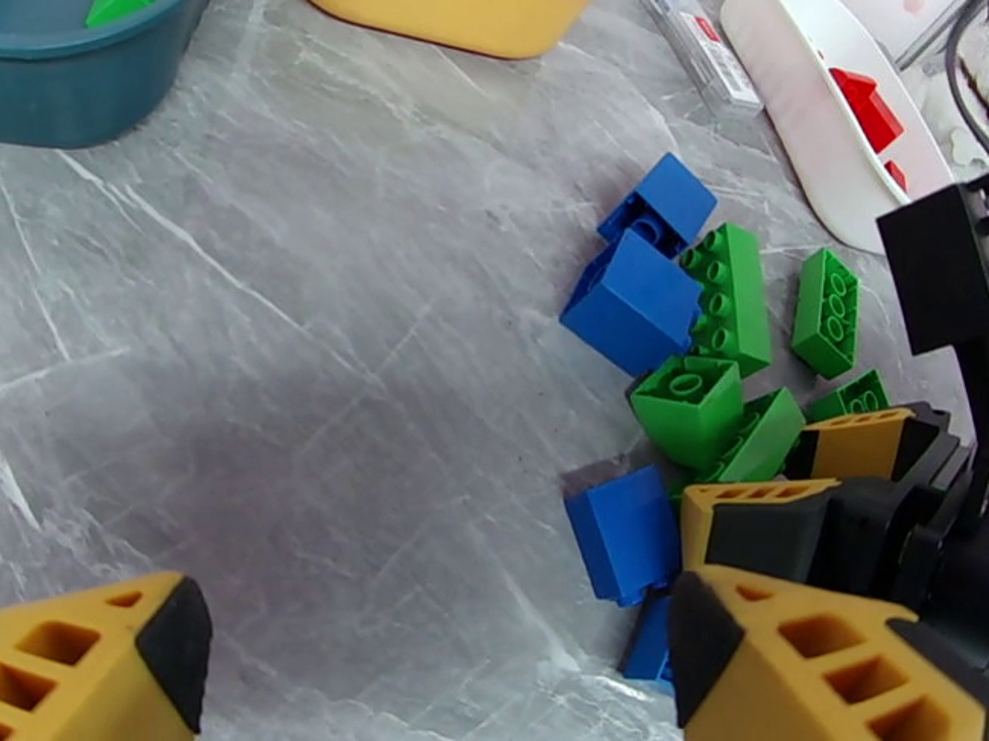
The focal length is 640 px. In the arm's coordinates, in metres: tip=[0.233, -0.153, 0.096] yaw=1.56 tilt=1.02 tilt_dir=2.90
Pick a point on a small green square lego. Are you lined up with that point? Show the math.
Small green square lego: at (766, 435)
Going straight down, the gripper lands at: (341, 606)
Error right in the picture ≈ 0.150 m
Error up in the picture ≈ 0.055 m
Picture right, in the arm's axes = (cos(yaw), sin(yaw)) = (cos(1.56), sin(1.56)) = (0.011, 1.000)
Picture up, in the arm's axes = (-sin(yaw), cos(yaw)) = (-1.000, 0.011)
Move = error right * picture right + error up * picture up = 0.150 * (0.011, 1.000) + 0.055 * (-1.000, 0.011) = (-0.053, 0.151) m
Target = tip + move = (0.233, -0.153) + (-0.053, 0.151) = (0.180, -0.002) m
Length of the move = sqrt((-0.053)^2 + 0.151^2) = 0.160 m
Lined up (within 0.02 m)? 0.160 >= 0.02, so no
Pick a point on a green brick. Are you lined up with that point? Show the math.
Green brick: at (733, 325)
Going straight down, the gripper lands at: (341, 606)
Error right in the picture ≈ 0.142 m
Error up in the picture ≈ 0.100 m
Picture right, in the arm's axes = (cos(yaw), sin(yaw)) = (cos(1.56), sin(1.56)) = (0.011, 1.000)
Picture up, in the arm's axes = (-sin(yaw), cos(yaw)) = (-1.000, 0.011)
Move = error right * picture right + error up * picture up = 0.142 * (0.011, 1.000) + 0.100 * (-1.000, 0.011) = (-0.098, 0.143) m
Target = tip + move = (0.233, -0.153) + (-0.098, 0.143) = (0.135, -0.010) m
Length of the move = sqrt((-0.098)^2 + 0.143^2) = 0.173 m
Lined up (within 0.02 m)? 0.173 >= 0.02, so no
